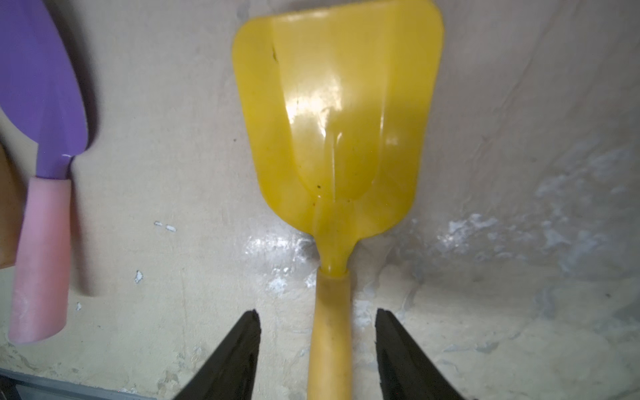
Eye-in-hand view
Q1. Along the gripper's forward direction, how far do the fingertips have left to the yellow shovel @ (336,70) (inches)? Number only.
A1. 1.5

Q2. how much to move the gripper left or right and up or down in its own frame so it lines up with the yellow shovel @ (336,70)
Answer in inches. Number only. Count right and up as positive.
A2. [0.3, 3.6]

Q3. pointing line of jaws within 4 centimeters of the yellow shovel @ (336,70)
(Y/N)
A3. N

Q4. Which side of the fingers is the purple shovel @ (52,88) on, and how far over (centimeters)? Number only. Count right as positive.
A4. -16.0

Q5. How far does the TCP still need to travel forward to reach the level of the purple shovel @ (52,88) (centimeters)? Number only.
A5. 8.4

